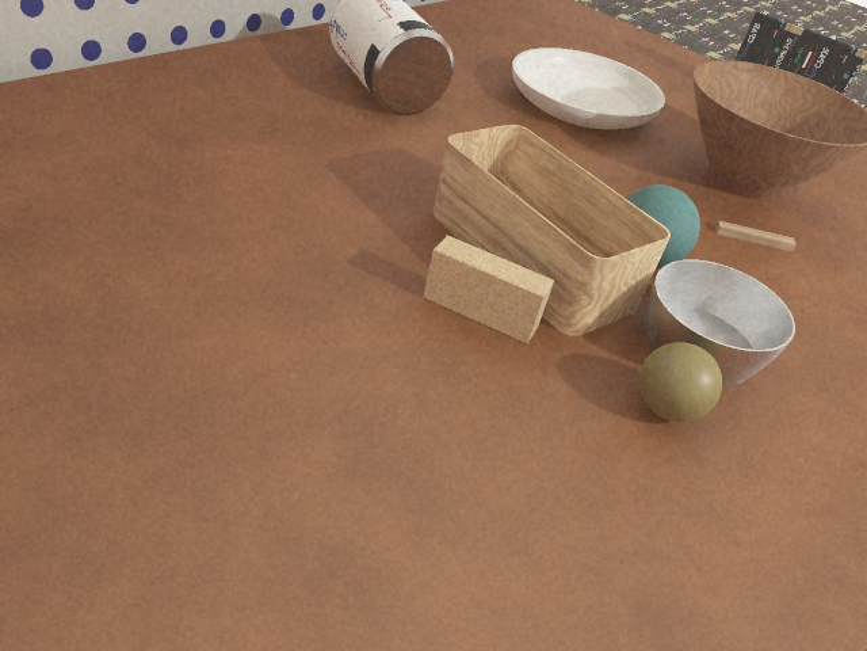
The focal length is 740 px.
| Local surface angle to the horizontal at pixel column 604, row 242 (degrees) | 90° |
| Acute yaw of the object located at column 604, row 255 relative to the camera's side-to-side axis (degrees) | 54° |
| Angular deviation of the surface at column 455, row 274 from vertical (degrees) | 0° |
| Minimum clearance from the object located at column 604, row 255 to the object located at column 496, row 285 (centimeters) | 1.0 centimetres |
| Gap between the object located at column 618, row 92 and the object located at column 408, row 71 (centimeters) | 7.9 centimetres |
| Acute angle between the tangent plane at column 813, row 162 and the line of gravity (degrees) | 30° |
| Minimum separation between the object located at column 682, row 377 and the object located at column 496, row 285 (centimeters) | 6.4 centimetres |
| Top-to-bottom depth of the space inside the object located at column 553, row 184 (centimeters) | 5.6 centimetres |
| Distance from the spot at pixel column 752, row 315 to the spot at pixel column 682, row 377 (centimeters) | 11.8 centimetres |
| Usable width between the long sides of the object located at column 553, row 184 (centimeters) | 6.7 centimetres |
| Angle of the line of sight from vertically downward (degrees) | 50° |
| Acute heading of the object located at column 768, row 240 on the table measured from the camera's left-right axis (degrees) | 9° |
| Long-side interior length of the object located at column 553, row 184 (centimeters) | 14.7 centimetres |
